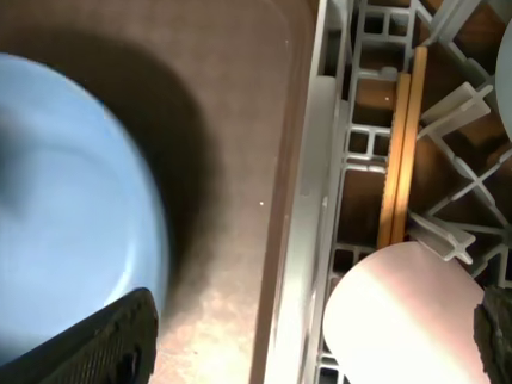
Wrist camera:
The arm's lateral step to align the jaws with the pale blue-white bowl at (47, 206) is 16.7 centimetres to the left.
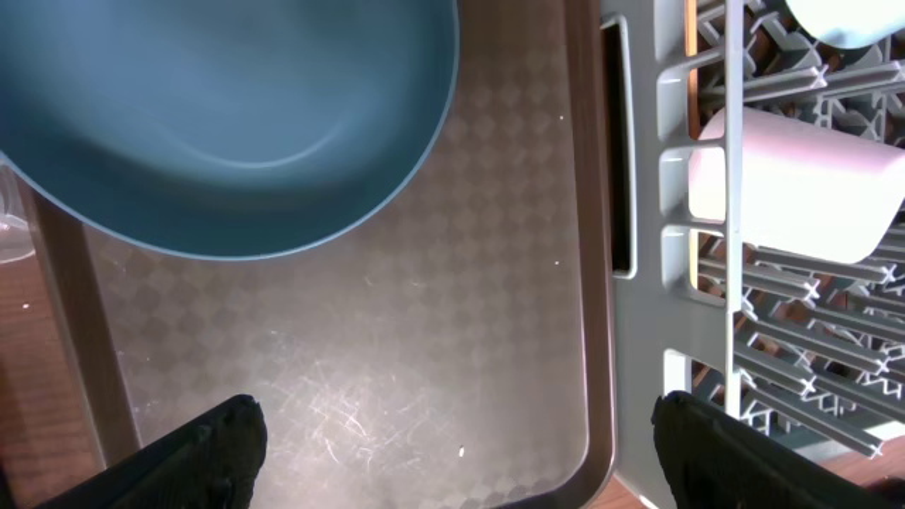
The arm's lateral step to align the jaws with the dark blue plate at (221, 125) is 12.1 centimetres to the left.
